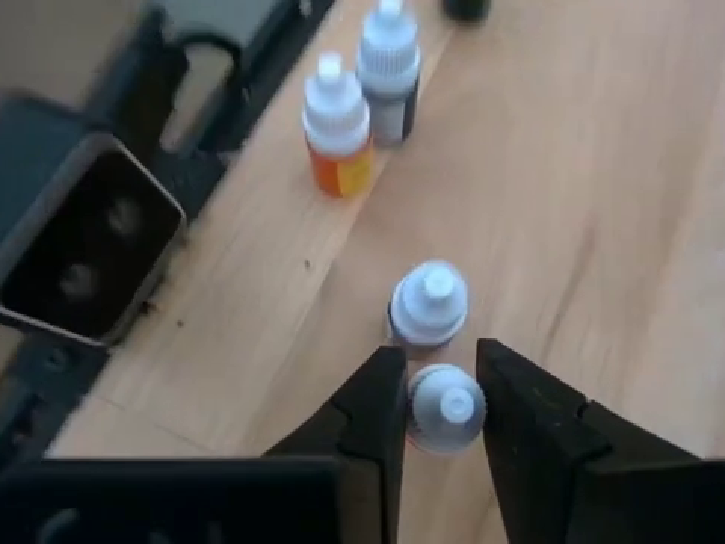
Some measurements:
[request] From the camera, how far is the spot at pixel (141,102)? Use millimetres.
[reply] 127
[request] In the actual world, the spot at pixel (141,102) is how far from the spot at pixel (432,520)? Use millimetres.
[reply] 129
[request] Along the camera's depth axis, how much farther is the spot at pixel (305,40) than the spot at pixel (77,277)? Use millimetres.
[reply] 60
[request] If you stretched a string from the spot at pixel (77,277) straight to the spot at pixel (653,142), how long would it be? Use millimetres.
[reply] 172
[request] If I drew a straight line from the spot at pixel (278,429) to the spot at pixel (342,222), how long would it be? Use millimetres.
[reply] 62
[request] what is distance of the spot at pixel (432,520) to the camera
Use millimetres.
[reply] 125
